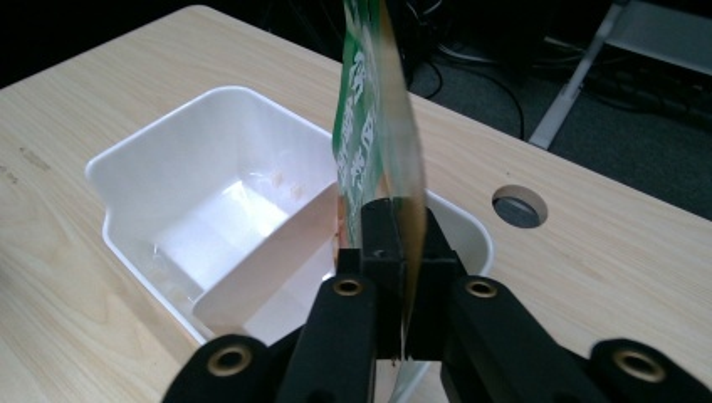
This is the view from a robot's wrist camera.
Query: What is the distance between point (524, 272) and point (198, 318), measured point to point? Answer in millimeters.
Result: Close to 238 mm.
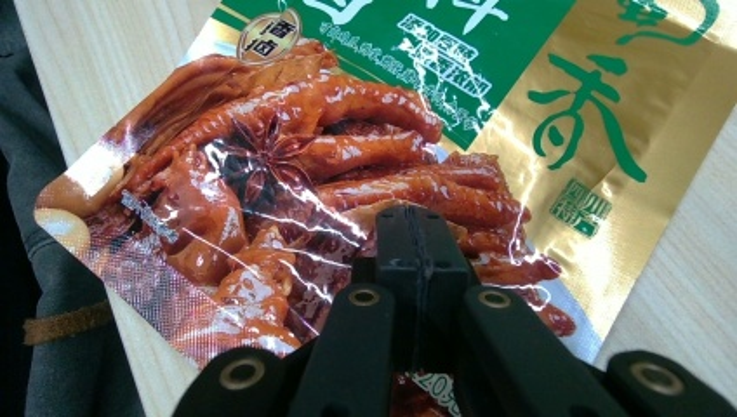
Query: What is the distance between point (487, 294) and point (86, 56), measured point to point? Answer in millimeters.
Result: Close to 171 mm.
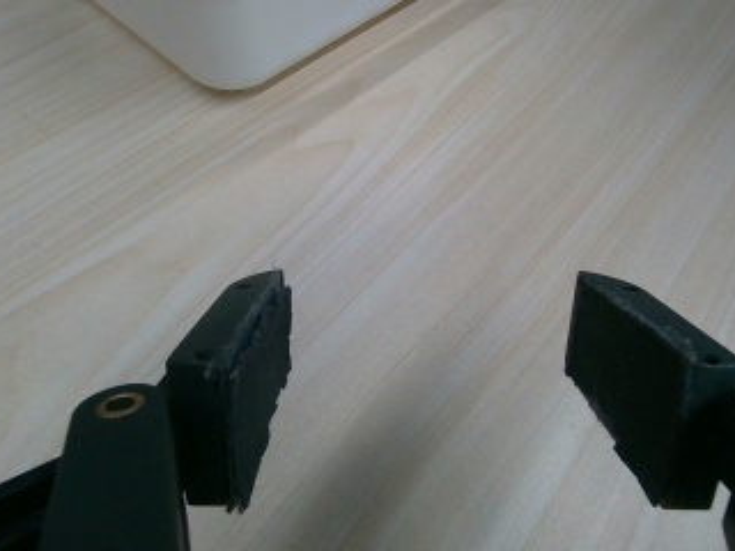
Query: What is the distance between point (49, 315) and point (465, 35), measured point to point? Answer in millimeters.
Result: Close to 214 mm.
